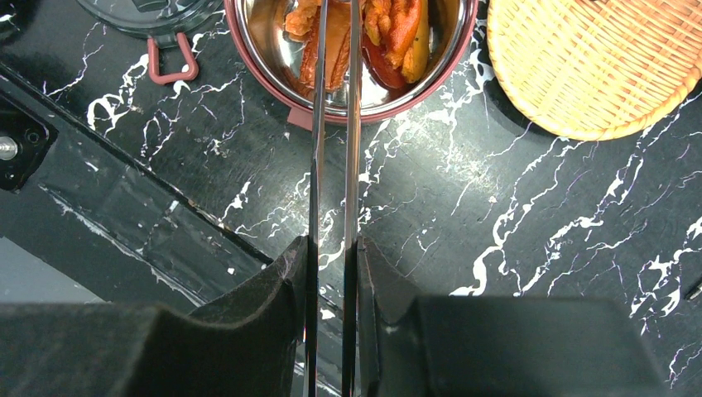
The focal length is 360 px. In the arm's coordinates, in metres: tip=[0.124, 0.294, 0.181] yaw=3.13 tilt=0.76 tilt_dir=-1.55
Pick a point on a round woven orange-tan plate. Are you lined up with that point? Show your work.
Round woven orange-tan plate: at (595, 58)
Spot straight below the gripper: (346, 200)
Error right in the image ~ 0.205 m
Error up in the image ~ 0.116 m
Image right, in the arm's axes = (cos(yaw), sin(yaw)) = (cos(3.13), sin(3.13)) = (-1.000, 0.012)
Image up, in the arm's axes = (-sin(yaw), cos(yaw)) = (-0.012, -1.000)
Move = error right * image right + error up * image up = 0.205 * (-1.000, 0.012) + 0.116 * (-0.012, -1.000) = (-0.206, -0.114) m
New position = tip + move = (0.124, 0.294) + (-0.206, -0.114) = (-0.082, 0.180) m
Distance to move = sqrt((-0.206)**2 + (-0.114)**2) = 0.235 m
Lined up (within 0.02 m)? 0.235 >= 0.02, so no
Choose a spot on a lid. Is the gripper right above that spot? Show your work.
Lid: at (147, 18)
Spot straight below the gripper: (346, 200)
Error right in the image ~ -0.157 m
Error up in the image ~ 0.149 m
Image right, in the arm's axes = (cos(yaw), sin(yaw)) = (cos(3.13), sin(3.13)) = (-1.000, 0.012)
Image up, in the arm's axes = (-sin(yaw), cos(yaw)) = (-0.012, -1.000)
Move = error right * image right + error up * image up = -0.157 * (-1.000, 0.012) + 0.149 * (-0.012, -1.000) = (0.155, -0.151) m
New position = tip + move = (0.124, 0.294) + (0.155, -0.151) = (0.279, 0.143) m
Distance to move = sqrt(0.155**2 + (-0.151)**2) = 0.216 m
Lined up (within 0.02 m)? 0.216 >= 0.02, so no
